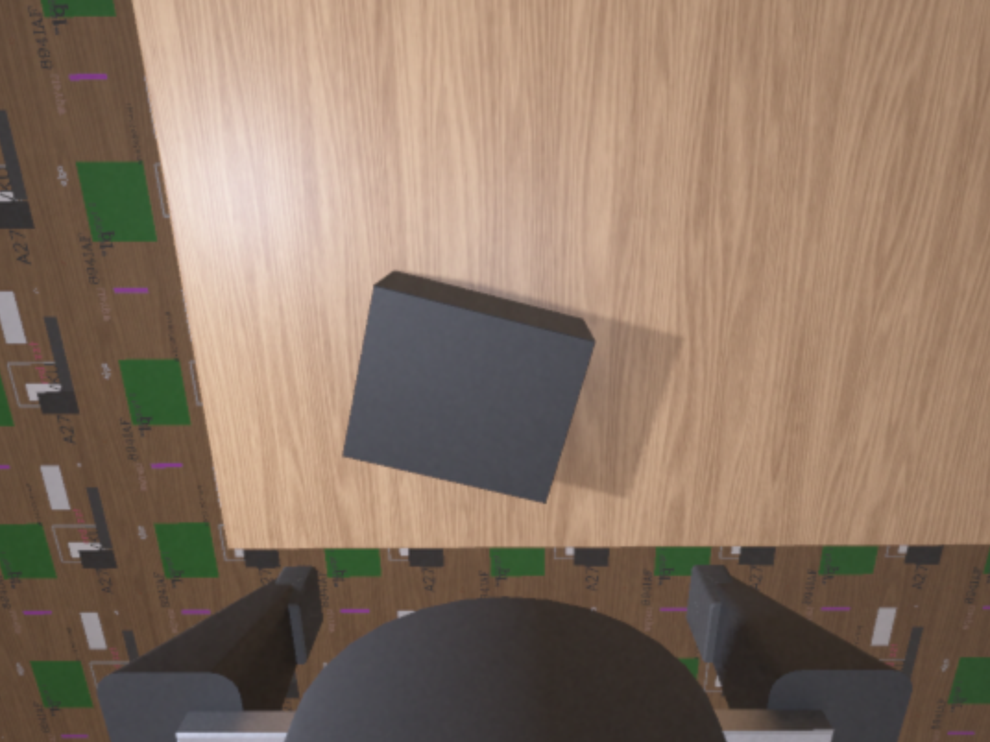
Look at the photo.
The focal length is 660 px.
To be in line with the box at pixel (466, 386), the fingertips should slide 2.4 centimetres left.
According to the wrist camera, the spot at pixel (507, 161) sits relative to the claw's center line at 10.5 centimetres up.
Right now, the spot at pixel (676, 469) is 38.1 centimetres from the gripper tips.
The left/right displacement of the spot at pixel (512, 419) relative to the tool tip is 0.5 centimetres right.
